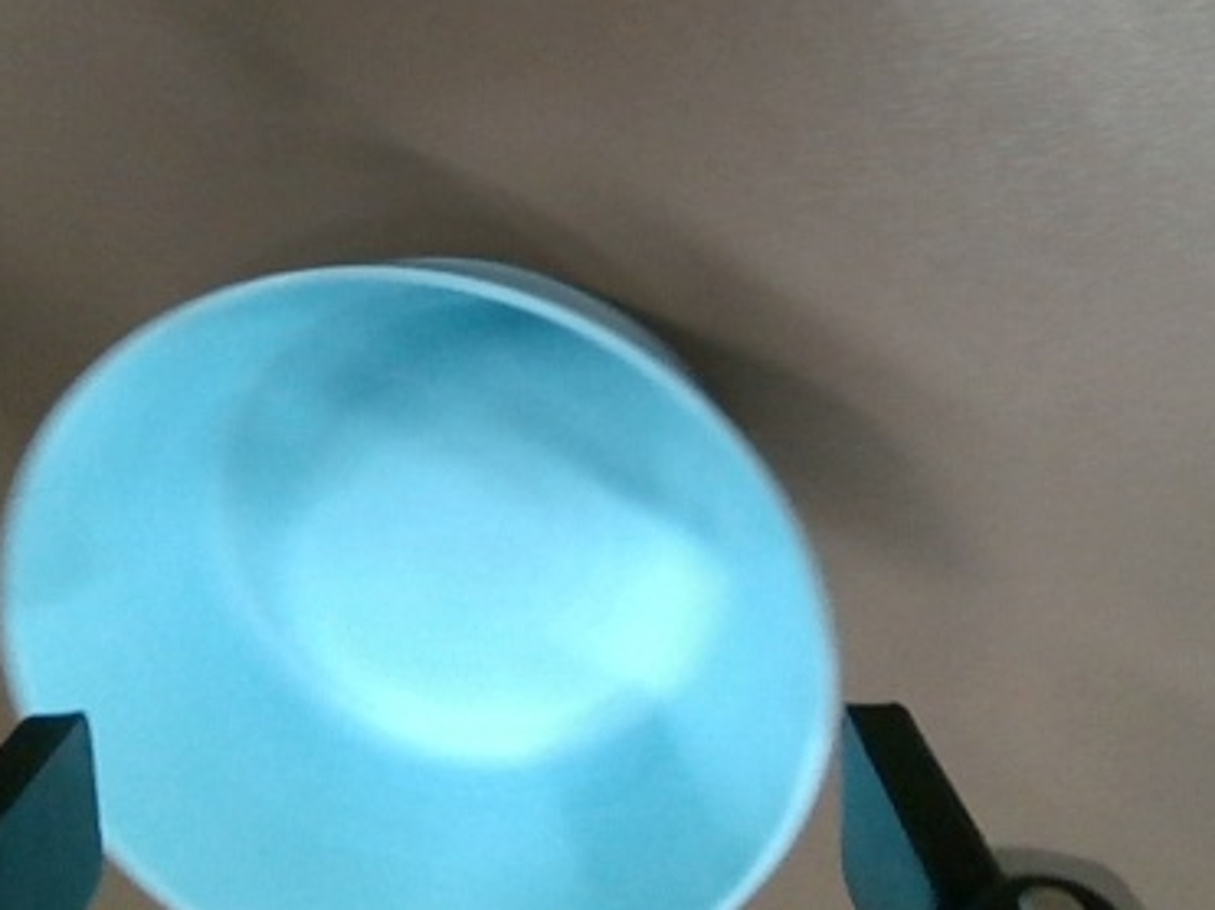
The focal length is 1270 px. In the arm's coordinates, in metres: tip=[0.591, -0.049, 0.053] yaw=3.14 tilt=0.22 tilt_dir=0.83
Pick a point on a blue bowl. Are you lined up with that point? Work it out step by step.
Blue bowl: pixel (420, 597)
Going straight down, the gripper lands at: (530, 567)
Offset right in the picture ~ -0.019 m
Offset up in the picture ~ -0.007 m
Picture right, in the arm's axes = (cos(yaw), sin(yaw)) = (cos(3.14), sin(3.14)) = (-1.000, 0.002)
Picture up, in the arm's axes = (-sin(yaw), cos(yaw)) = (-0.002, -1.000)
Move = offset right * picture right + offset up * picture up = -0.019 * (-1.000, 0.002) + (-0.007) * (-0.002, -1.000) = (0.019, 0.007) m
New position = tip + move = (0.591, -0.049) + (0.019, 0.007) = (0.610, -0.042) m
Distance to move = sqrt(0.019**2 + 0.007**2) = 0.02025 m
Lined up (within 0.02 m)? 0.02025 >= 0.02, so no
